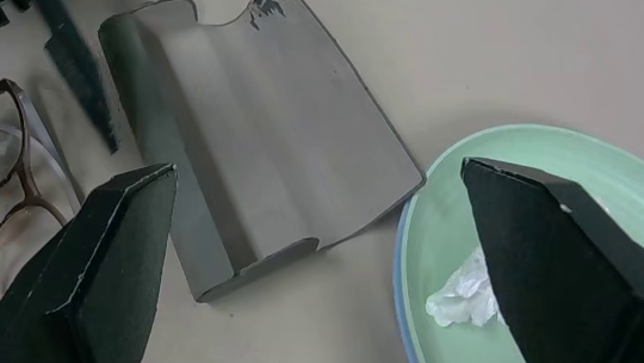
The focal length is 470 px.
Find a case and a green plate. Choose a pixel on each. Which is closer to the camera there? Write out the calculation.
Case: pixel (247, 122), depth ≈ 24.4 cm
Green plate: pixel (445, 246), depth ≈ 21.8 cm
Depths: 21.8 < 24.4
Closer to the camera: green plate
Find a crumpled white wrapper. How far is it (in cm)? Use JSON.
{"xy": [462, 288], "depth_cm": 19.8}
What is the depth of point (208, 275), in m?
0.186
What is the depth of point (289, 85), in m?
0.257
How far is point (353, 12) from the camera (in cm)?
30.2
